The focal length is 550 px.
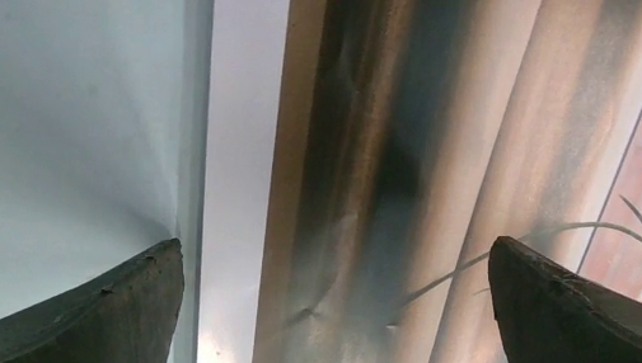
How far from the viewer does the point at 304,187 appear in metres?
0.155

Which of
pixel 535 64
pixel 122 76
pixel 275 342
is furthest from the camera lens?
pixel 275 342

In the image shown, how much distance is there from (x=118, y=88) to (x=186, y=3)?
0.026 meters

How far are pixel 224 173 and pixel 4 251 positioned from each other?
0.197 ft

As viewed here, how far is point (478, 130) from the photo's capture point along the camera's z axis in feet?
0.526

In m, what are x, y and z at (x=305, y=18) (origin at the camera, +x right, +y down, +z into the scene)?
(-0.004, -0.040, 0.134)

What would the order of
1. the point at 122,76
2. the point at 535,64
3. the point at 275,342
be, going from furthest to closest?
the point at 275,342 > the point at 535,64 > the point at 122,76

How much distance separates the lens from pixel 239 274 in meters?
0.164

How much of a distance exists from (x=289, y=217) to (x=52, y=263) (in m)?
0.065

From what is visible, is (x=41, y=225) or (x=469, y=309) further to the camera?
(x=469, y=309)

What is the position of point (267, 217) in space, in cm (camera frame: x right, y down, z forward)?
(-1.5, 1.0, 15.7)

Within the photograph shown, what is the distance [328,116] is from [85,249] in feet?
0.244

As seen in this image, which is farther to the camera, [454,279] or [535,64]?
[454,279]

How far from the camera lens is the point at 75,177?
5.48 inches

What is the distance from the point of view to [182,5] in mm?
127

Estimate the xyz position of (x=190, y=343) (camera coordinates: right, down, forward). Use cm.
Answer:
(-4.1, 5.0, 17.1)

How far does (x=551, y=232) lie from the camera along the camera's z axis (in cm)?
18.6

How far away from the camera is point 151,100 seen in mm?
135

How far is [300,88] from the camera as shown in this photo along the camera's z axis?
0.142 m

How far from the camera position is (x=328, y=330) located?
183 mm

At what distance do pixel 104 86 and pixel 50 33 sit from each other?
1.6 cm

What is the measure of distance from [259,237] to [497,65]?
0.084 m

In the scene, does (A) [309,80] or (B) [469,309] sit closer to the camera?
(A) [309,80]
